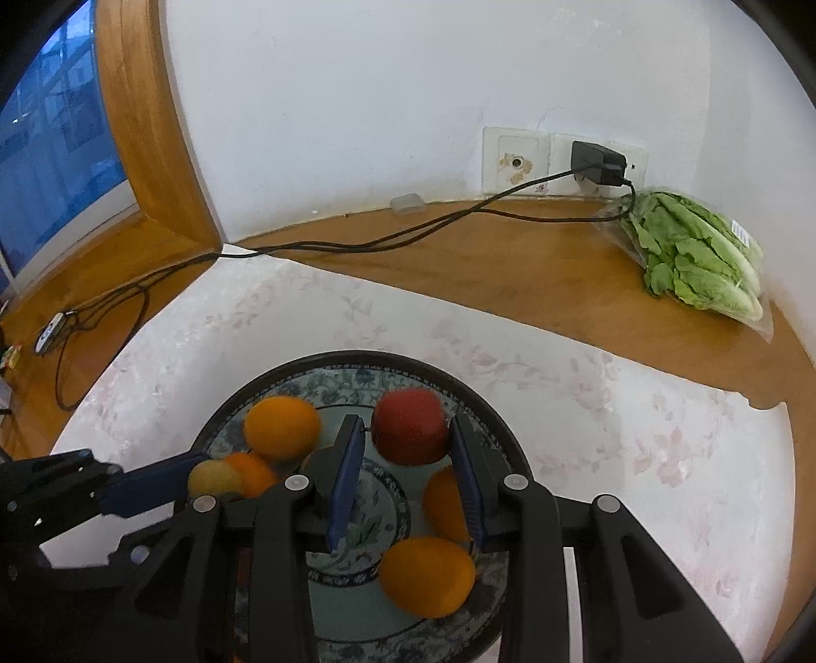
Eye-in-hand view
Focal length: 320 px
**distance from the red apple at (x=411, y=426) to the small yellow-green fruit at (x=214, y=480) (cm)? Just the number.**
8.0

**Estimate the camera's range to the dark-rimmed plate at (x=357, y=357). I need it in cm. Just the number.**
17.3

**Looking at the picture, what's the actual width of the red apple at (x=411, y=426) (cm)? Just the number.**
2.9

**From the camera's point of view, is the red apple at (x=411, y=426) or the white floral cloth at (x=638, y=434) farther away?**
white floral cloth

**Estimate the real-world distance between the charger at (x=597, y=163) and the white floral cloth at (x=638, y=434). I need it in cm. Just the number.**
27.7

